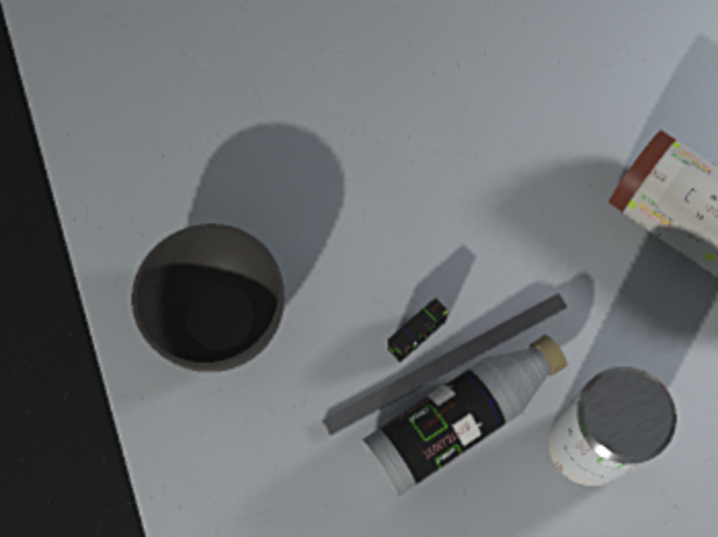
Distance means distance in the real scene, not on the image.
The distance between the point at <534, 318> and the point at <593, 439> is 16.6 centimeters.
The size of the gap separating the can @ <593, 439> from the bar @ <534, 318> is 7.0 centimeters.
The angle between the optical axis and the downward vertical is 20 degrees.
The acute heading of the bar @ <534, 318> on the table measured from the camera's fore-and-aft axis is 65 degrees.
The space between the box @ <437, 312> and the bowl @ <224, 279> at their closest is 8.2 centimeters.
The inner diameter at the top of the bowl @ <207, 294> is 10.6 centimeters.
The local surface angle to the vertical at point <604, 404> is 90 degrees.
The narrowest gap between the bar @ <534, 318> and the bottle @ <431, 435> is 1.3 centimeters.
